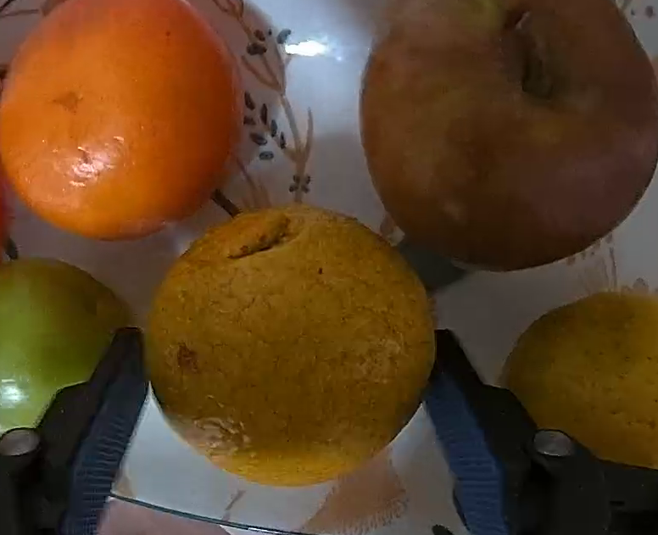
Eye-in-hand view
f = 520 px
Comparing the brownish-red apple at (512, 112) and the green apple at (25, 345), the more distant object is the green apple.
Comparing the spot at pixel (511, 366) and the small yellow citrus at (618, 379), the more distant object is the spot at pixel (511, 366).
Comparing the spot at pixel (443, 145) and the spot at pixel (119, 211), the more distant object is the spot at pixel (119, 211).
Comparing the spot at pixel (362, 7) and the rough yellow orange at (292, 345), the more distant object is the spot at pixel (362, 7).
